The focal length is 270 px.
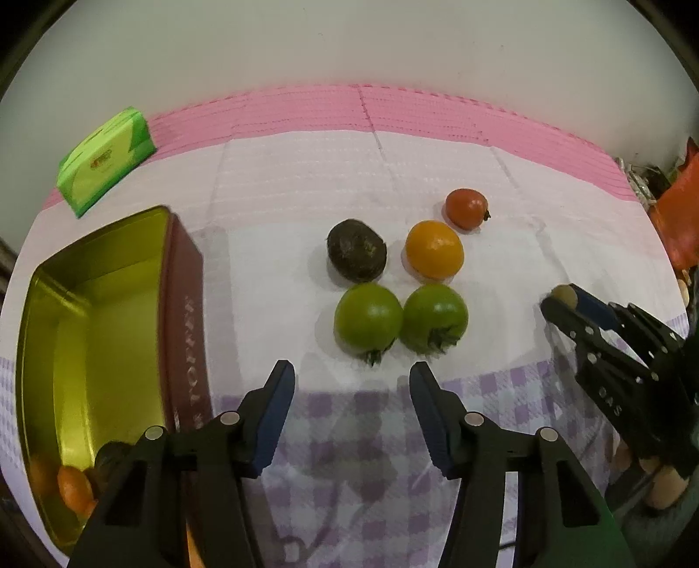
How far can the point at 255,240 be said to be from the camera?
178 millimetres

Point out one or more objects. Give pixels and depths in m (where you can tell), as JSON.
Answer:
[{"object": "gold toffee tin", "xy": [184, 306], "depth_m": 0.127}, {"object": "dark fruit", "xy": [357, 249], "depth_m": 0.149}, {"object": "yellow-orange tomato", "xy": [434, 249], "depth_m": 0.151}, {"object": "red tomato", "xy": [466, 208], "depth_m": 0.176}, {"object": "green tissue pack", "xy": [106, 161]}]

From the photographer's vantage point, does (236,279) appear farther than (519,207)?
No

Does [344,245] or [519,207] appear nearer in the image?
[344,245]

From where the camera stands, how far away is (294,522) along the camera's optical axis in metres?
0.103

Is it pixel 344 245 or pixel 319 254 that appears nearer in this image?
pixel 344 245

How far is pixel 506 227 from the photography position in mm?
200

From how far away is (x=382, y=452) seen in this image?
0.125 metres

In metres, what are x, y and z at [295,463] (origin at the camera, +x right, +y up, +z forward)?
(-0.028, -0.089, 0.119)

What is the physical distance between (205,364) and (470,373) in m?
0.158

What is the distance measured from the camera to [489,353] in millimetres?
153

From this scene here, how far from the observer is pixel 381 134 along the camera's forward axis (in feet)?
0.801

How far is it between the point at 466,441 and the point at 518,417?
0.340ft

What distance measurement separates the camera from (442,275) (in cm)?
16.0

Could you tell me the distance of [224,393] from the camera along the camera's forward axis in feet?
0.435

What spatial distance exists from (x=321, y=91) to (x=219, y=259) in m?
0.285

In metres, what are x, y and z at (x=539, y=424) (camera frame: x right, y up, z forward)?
(0.128, -0.088, 0.133)

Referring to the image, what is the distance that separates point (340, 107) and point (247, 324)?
27.5 cm
